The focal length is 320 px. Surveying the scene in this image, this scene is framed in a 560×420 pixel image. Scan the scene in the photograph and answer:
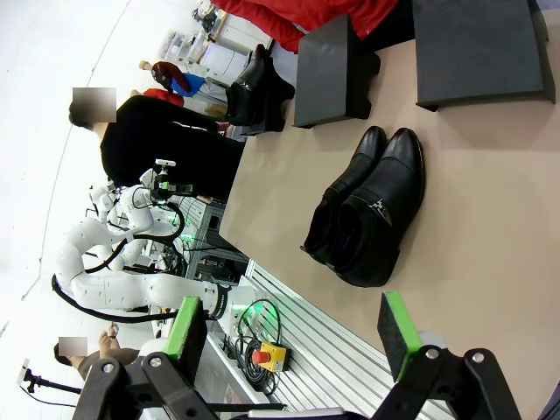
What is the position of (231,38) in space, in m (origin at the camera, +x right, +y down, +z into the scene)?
(-0.605, -2.176, 3.448)

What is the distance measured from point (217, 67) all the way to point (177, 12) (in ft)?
5.12

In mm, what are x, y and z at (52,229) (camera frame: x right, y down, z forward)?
(-3470, 206, 3936)

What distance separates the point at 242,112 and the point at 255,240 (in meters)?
0.40

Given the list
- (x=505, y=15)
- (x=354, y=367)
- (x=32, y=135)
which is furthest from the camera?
(x=32, y=135)

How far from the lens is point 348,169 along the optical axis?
562mm

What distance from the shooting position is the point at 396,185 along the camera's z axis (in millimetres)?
463

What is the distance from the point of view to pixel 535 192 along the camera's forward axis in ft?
1.00

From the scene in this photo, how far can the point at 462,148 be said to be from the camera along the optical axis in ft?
1.38

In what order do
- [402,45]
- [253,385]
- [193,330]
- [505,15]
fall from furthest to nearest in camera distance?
[253,385]
[402,45]
[505,15]
[193,330]

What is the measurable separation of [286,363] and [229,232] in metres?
0.51

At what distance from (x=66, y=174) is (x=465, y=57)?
4985 mm

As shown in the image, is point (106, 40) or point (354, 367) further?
point (106, 40)

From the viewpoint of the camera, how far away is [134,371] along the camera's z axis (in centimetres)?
9.1

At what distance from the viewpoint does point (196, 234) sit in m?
2.08

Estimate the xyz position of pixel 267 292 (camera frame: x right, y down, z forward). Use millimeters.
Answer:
(-46, 266, 1079)

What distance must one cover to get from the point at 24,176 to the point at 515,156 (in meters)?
5.34

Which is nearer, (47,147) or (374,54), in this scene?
(374,54)

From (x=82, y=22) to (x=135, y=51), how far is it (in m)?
1.02

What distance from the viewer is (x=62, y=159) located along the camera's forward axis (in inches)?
152.24

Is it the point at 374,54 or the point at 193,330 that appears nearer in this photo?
the point at 193,330

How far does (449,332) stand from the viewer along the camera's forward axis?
1.209 ft

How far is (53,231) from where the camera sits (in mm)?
3952
